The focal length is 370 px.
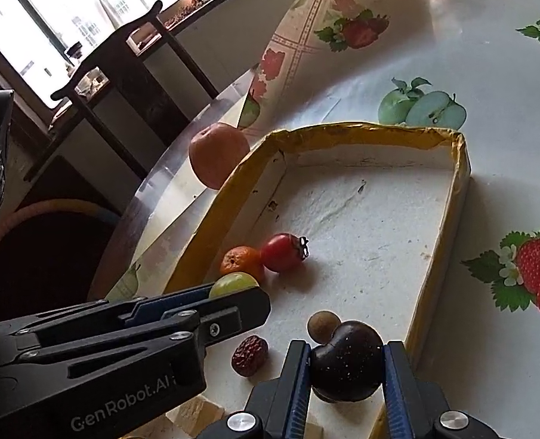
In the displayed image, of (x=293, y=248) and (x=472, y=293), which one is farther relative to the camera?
(x=293, y=248)

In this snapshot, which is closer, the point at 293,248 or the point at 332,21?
the point at 293,248

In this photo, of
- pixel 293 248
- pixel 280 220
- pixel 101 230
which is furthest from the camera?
pixel 101 230

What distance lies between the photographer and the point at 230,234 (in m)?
0.322

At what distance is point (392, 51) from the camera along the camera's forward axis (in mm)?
371

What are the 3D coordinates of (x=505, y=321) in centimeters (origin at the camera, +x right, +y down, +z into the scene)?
(13.3, 5.7, 17.3)

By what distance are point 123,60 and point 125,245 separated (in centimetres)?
78.5

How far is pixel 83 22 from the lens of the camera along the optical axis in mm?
1046

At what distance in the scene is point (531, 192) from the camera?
0.212m

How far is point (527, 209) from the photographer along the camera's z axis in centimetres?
20.7

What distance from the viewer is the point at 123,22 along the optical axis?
1.100m

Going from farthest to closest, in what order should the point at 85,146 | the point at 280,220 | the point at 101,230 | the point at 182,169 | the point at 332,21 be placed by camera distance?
the point at 101,230
the point at 85,146
the point at 182,169
the point at 332,21
the point at 280,220

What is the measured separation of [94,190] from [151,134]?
28.8 cm

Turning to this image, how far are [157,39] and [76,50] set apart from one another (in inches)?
11.63

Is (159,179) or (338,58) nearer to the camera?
(338,58)

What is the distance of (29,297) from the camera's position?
1186mm

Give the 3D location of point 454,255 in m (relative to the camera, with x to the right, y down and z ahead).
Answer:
(0.121, 0.022, 0.219)

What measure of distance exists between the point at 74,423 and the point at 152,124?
3.988 ft

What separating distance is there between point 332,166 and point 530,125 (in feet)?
0.592

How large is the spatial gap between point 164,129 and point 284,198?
3.217 ft

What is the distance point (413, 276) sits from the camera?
0.222m

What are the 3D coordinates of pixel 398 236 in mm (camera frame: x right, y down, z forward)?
(91, 12, 249)

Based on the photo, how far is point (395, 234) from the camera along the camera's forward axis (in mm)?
252
